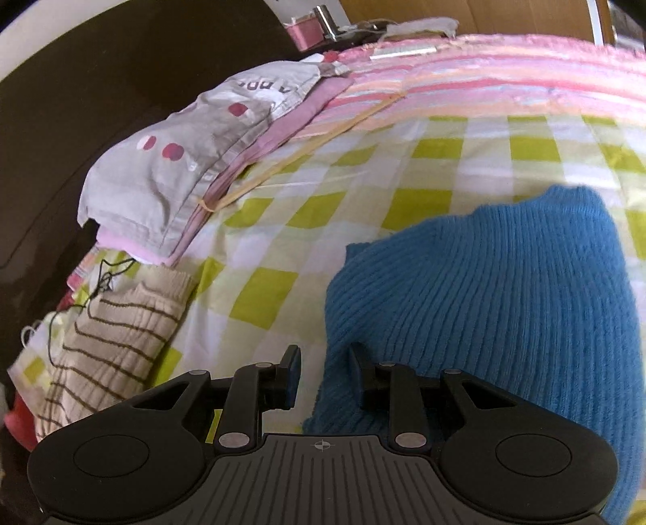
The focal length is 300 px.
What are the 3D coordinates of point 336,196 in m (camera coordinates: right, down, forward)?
(0.013, -0.087, 0.310)

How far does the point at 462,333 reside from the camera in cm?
12.4

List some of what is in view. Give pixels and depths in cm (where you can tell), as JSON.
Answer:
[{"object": "blue ribbed knit sweater", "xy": [493, 291]}, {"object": "green-and-white checked bedsheet", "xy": [323, 194], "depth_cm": 32.5}]

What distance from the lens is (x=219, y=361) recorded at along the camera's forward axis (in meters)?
0.240

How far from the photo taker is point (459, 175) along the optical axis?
10.17 inches

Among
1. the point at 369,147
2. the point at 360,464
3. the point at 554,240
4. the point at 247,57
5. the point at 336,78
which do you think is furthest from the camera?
the point at 247,57

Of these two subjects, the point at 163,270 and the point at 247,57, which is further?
the point at 247,57

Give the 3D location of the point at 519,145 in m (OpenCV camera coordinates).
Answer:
(0.210, -0.144, 0.251)

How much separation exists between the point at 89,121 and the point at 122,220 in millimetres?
444

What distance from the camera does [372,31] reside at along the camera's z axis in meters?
0.991

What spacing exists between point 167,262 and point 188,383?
0.338 metres

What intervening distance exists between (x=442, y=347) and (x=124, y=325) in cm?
32.1

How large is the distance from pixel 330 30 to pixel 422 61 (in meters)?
0.740

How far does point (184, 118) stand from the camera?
44.4cm

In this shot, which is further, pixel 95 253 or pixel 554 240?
pixel 95 253

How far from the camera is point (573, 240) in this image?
0.145m

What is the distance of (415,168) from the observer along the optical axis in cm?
29.0

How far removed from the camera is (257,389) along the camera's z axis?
8.1 cm
